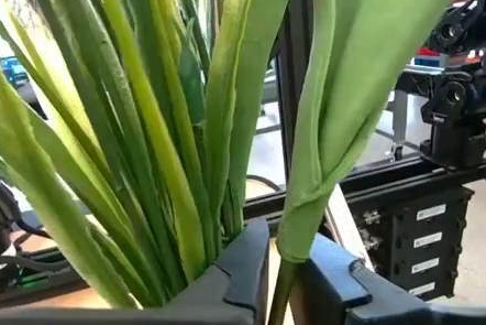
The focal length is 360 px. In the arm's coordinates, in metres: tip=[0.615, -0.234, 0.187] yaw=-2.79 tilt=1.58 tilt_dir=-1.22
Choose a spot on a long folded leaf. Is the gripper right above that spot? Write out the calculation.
Long folded leaf: pixel (327, 142)
Where the gripper would land: (274, 240)
Offset right in the image ≈ 0.013 m
Offset up in the image ≈ -0.020 m (measured parallel to the ground, though from here the point appears above the landing spot)
Image right, in the arm's axes = (cos(yaw), sin(yaw)) = (cos(-2.79), sin(-2.79)) = (-0.939, -0.344)
Image up, in the arm's axes = (-sin(yaw), cos(yaw)) = (0.344, -0.939)
Move = offset right · image right + offset up · image up = 0.013 · (-0.939, -0.344) + (-0.020) · (0.344, -0.939) = (-0.019, 0.014) m
Goal = tip + move = (0.615, -0.234) + (-0.019, 0.014) = (0.596, -0.220) m
Length of the move = √((-0.019)² + 0.014²) = 0.024 m
Lined up (within 0.02 m)? 0.024 ≥ 0.02, so no
